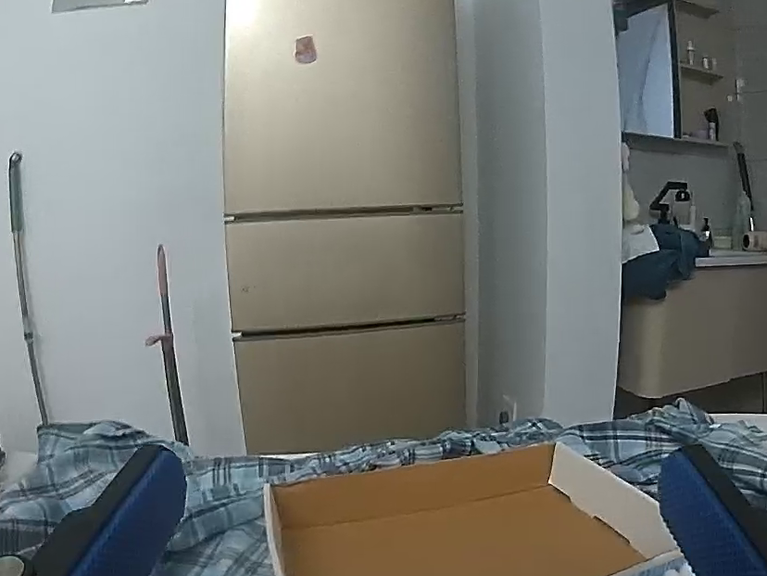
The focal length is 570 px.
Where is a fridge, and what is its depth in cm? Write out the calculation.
Location: (344, 228)
Endpoints: (224, 165), (459, 158)
Size in the image = √((459 - 224)² + (165 - 158)²) = 235 px
Actual size ≈ 51.6 cm
Distance = focal length · actual size / size in the image = 570 · 51.6 / 235 = 125.2 cm
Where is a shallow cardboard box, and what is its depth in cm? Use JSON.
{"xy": [436, 567], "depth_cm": 34.6}
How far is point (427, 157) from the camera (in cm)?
124.4
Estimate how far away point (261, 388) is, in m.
1.193
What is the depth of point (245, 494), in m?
0.421
